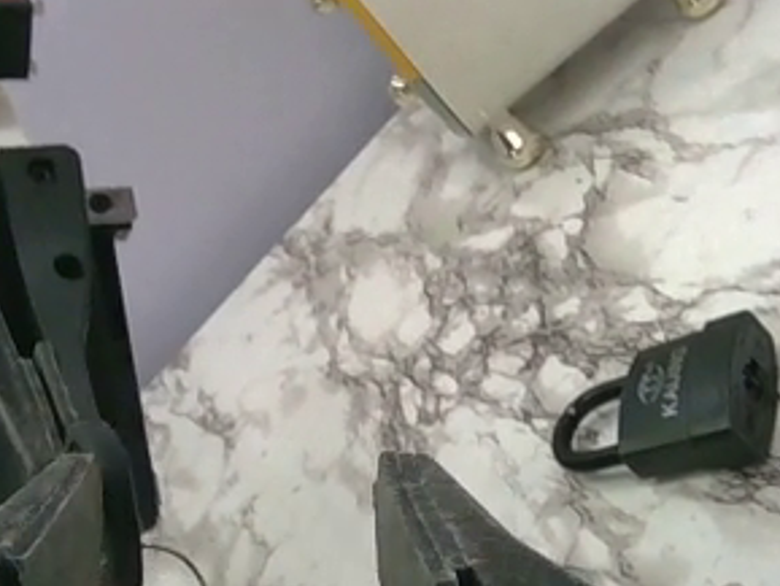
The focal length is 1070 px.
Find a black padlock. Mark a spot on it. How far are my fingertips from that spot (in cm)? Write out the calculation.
Where the fingertips would meet: at (239, 467), depth ~ 14.9 cm
Black padlock: at (700, 398), depth ~ 36.6 cm
Ahead = object depth - fingertip depth = 36.6 - 14.9 = 21.7 cm
Right of the fingertips ~ 14.9 cm
Down from the fingertips ~ 0.3 cm
Distance = sqrt(ahead**2 + right**2 + down**2) = sqrt(21.7**2 + 14.9**2 + 0.3**2) = 26.3 cm
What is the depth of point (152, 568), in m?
0.629
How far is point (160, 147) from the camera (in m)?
0.808
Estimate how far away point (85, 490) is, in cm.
12.9
